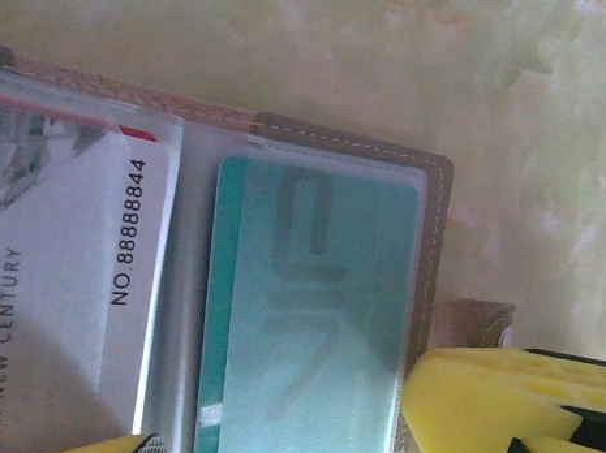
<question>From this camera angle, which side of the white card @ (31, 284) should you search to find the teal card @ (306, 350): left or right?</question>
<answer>Right</answer>
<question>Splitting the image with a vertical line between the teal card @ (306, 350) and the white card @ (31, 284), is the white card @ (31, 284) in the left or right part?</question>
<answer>Left</answer>
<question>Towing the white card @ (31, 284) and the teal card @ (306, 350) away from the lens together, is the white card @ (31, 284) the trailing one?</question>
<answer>Yes</answer>
